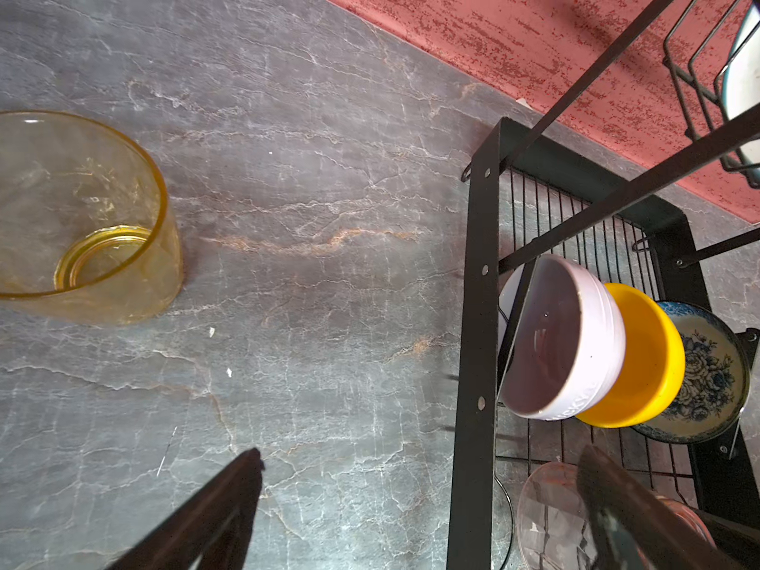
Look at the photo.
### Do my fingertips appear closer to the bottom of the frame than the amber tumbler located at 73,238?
yes

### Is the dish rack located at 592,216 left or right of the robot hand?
right

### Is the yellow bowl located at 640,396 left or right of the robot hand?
right

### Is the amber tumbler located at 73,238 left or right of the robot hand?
left

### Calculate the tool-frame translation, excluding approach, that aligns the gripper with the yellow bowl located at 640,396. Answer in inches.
6.2 right / 3.2 down

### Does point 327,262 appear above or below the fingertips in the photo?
above

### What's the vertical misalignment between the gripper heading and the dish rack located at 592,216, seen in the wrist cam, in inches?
1.6 up

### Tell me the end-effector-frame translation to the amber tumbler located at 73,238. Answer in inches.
8.6 left / 0.8 up / 5.3 forward

